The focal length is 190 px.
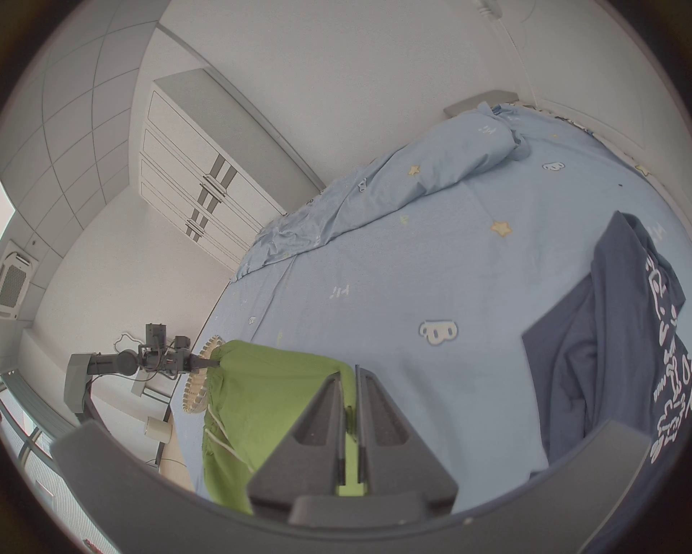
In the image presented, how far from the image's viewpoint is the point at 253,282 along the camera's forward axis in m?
0.869

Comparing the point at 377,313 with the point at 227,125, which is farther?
the point at 227,125

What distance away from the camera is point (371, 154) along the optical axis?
1.267 metres

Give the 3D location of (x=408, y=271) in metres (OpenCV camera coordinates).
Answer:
(0.114, -0.011, 0.322)

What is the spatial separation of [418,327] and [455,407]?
115mm

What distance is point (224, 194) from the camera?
125.5 centimetres

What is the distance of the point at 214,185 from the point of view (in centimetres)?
119.6

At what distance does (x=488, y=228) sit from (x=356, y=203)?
0.367 meters

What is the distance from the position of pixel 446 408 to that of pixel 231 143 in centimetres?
162.4

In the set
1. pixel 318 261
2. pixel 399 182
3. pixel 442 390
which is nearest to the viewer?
pixel 442 390

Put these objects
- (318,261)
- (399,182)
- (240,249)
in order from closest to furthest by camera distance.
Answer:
1. (399,182)
2. (318,261)
3. (240,249)

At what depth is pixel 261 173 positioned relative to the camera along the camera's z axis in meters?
1.170

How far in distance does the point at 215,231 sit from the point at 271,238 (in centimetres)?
126.4

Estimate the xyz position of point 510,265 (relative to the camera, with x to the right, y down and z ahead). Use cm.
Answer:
(23.2, -1.7, 20.6)

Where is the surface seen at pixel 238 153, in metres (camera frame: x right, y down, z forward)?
(-0.730, -0.852, 1.032)

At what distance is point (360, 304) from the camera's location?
34.7 centimetres

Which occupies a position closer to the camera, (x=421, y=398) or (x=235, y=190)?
(x=421, y=398)

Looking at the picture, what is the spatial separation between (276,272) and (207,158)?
112.3 centimetres

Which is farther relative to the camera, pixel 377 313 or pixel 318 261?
pixel 318 261

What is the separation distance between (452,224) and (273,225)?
1.110 m

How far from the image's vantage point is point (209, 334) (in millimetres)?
887

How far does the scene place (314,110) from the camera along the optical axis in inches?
42.50

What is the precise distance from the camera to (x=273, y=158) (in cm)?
126.4
